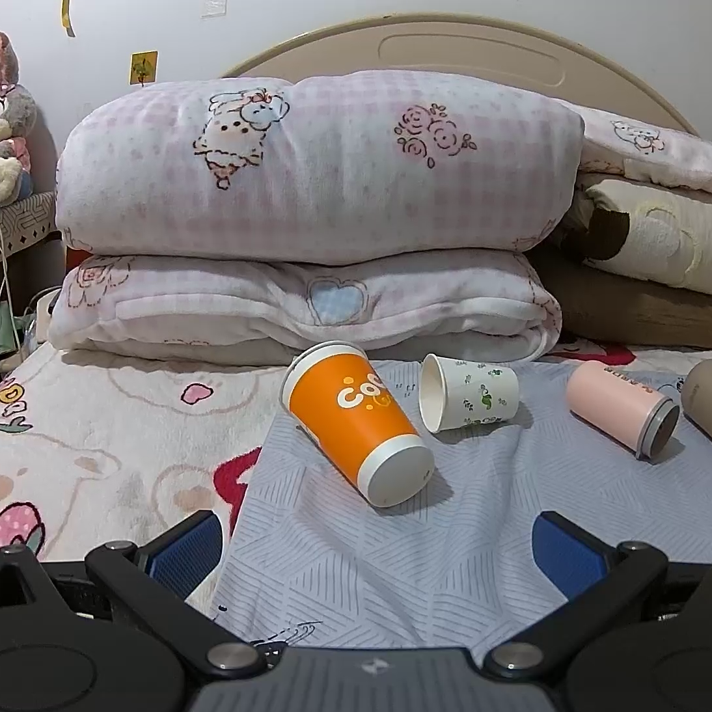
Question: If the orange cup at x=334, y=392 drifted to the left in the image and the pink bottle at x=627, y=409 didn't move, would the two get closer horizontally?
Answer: No.

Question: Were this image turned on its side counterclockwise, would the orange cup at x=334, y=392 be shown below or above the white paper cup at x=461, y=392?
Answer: Below.

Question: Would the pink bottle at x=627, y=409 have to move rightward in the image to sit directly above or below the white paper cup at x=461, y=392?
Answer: No.

